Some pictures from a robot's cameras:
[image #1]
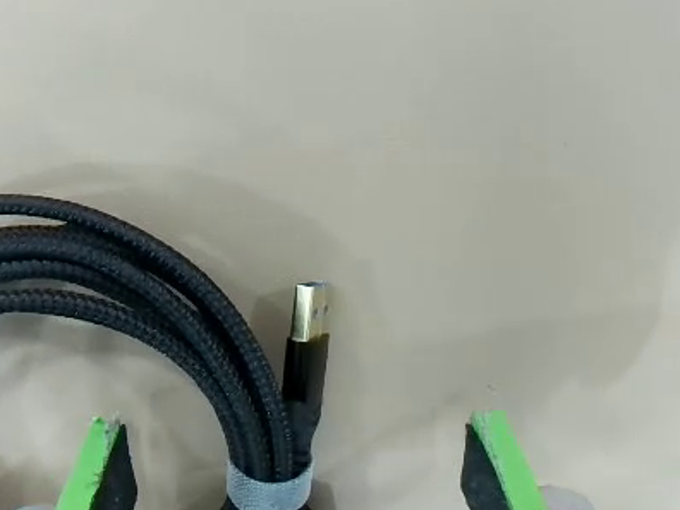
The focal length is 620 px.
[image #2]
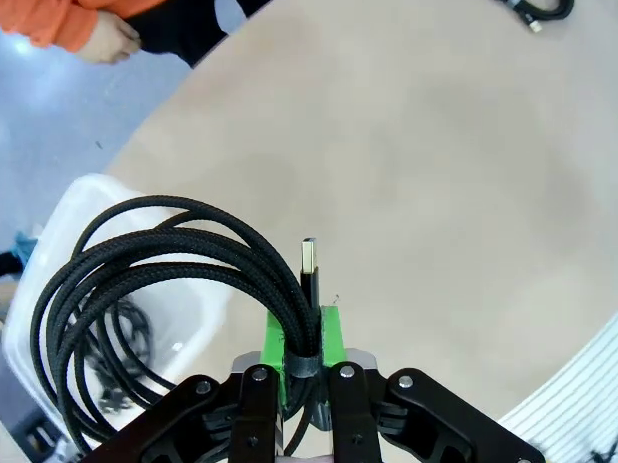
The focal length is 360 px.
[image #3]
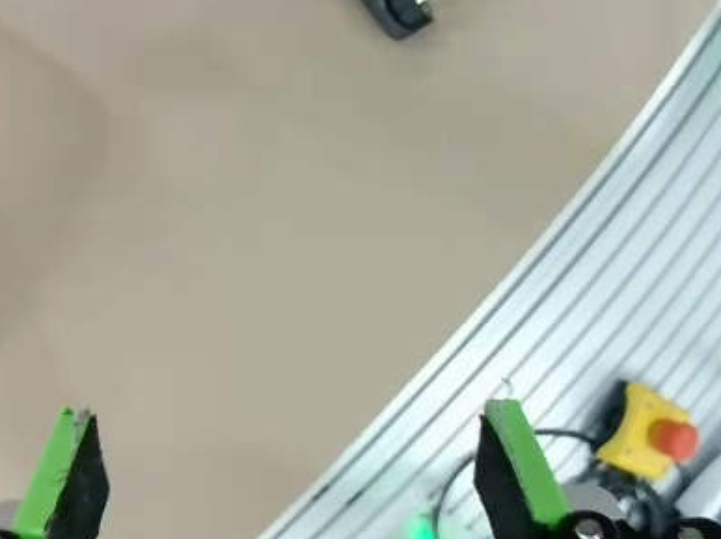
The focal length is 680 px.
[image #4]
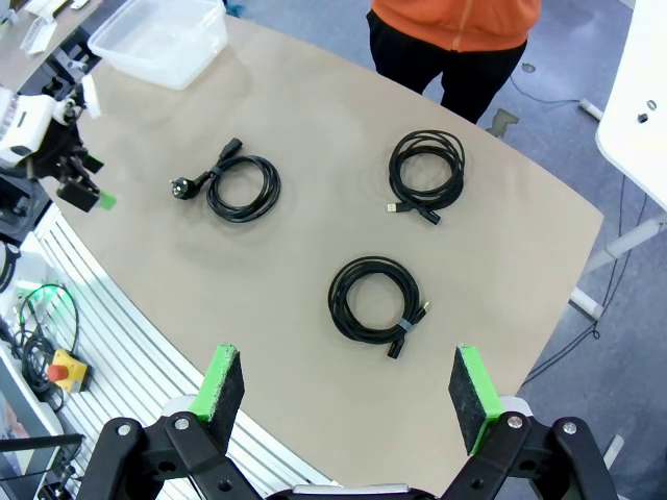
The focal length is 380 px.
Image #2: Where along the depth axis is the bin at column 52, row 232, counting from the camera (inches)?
Approximately 13.1 in.
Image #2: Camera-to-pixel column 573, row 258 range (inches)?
About 14.3 in.
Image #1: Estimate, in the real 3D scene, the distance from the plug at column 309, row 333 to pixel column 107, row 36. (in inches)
I'd say 3.1 in.
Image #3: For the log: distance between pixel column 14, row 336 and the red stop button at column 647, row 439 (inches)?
22.1 in or so.
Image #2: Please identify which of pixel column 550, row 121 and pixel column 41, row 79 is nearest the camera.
Pixel column 550, row 121, it seems.
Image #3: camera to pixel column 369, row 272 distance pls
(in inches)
It's about 17.5 in away.
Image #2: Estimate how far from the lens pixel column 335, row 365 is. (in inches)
I'd say 4.2 in.
